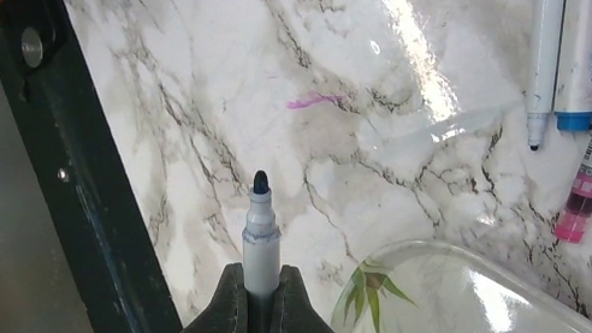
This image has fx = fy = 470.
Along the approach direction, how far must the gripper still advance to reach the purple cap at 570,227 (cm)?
2.7
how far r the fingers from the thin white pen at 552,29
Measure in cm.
13.2
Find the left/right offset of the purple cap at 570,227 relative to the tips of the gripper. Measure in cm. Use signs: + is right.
11.2
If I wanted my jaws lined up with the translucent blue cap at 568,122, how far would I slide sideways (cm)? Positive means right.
10.6
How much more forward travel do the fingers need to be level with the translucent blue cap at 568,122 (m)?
0.050
